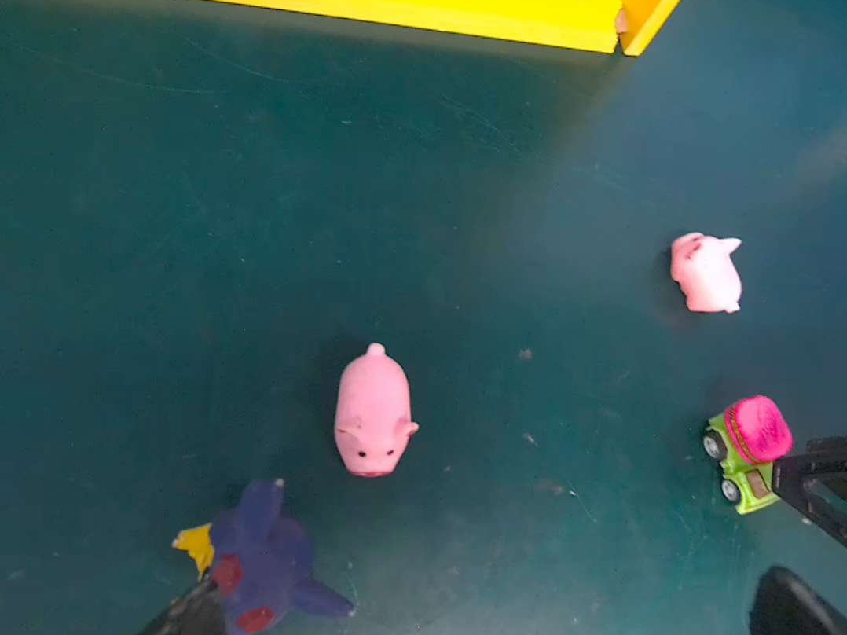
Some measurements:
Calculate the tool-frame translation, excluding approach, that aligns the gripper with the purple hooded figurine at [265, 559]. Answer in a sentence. It's 6.2 centimetres left and 4.5 centimetres down in the gripper's frame.
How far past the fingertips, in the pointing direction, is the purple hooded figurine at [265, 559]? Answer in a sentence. It's 4.5 centimetres.
